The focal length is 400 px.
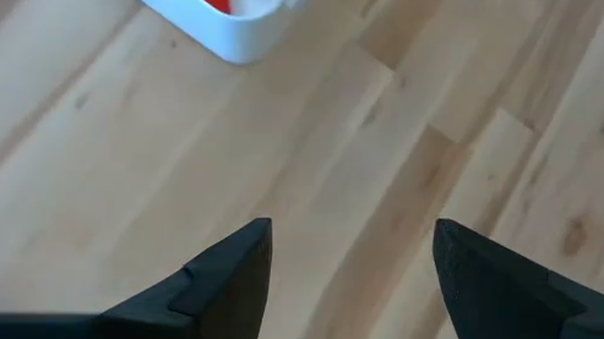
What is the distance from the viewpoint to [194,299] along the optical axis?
0.064 meters

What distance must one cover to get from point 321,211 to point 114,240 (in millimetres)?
140

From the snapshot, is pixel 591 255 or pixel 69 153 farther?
pixel 591 255

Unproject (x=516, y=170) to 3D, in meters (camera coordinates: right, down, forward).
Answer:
(0.174, 0.001, 0.311)

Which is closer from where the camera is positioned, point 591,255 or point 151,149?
point 151,149

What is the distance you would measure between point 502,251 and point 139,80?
27.0 centimetres

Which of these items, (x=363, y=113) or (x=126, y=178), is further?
(x=363, y=113)

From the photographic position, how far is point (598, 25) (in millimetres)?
343

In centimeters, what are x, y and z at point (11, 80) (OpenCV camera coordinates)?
(-19.5, -6.0, 27.5)

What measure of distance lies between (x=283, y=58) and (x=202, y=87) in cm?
6.4

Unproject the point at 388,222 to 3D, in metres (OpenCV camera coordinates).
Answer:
(0.065, 0.039, 0.292)

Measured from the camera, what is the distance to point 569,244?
306mm

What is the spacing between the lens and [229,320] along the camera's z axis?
71 mm

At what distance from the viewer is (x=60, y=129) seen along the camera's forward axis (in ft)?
0.901

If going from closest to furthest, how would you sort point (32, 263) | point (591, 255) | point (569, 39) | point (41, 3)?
point (32, 263), point (41, 3), point (591, 255), point (569, 39)

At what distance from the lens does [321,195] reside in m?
0.289

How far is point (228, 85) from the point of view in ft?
0.962

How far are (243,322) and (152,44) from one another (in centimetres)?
26.1

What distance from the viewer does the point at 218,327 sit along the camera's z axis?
6.7 cm

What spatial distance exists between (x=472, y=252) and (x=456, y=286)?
0.040 ft

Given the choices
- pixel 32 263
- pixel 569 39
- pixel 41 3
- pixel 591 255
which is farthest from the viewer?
pixel 569 39

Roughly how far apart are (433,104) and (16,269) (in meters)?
0.312

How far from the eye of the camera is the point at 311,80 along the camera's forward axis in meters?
0.302
